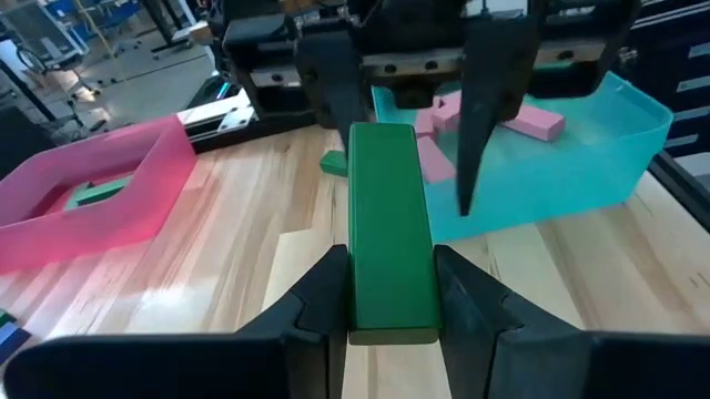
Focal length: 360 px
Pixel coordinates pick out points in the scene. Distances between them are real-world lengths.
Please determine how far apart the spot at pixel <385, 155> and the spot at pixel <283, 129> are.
About 42 cm.

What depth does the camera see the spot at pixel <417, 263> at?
About 10 cm.

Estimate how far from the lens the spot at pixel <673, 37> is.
About 42 cm.

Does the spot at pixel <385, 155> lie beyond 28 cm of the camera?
No.

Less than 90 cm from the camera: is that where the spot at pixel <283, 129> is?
Yes.

